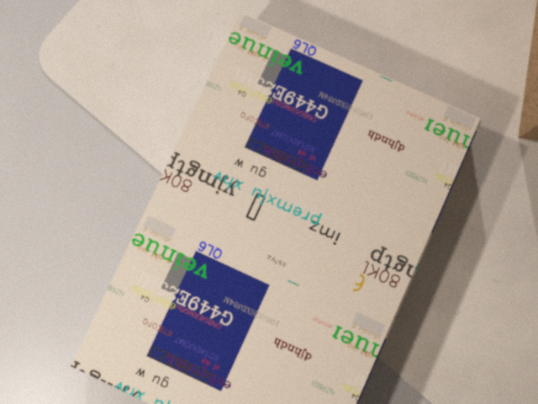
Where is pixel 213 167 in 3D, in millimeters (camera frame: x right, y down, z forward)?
(-29, -17, 398)

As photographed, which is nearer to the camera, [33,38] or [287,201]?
[287,201]

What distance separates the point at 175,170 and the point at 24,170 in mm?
91

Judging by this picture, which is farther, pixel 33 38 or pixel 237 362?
pixel 33 38

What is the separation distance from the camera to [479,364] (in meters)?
0.41

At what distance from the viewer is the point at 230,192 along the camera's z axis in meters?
0.40

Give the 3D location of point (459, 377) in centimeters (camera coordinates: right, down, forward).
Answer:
(10.1, 9.3, 41.3)

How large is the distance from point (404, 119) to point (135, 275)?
0.16 m

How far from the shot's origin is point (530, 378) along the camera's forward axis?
0.41m

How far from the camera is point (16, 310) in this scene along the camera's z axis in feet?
1.38

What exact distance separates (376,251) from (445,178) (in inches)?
2.02

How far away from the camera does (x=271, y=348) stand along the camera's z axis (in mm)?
388

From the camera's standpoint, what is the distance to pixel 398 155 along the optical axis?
1.308 ft

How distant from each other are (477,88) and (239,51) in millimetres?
135

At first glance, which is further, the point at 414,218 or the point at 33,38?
the point at 33,38

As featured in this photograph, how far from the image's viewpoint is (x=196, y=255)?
393 mm

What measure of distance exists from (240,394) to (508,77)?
225 mm

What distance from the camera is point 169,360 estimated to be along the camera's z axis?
0.39m

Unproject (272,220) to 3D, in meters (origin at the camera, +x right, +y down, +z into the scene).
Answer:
(0.002, 0.010, 0.395)

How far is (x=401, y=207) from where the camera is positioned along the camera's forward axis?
39.6cm

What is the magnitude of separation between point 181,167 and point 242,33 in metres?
0.08
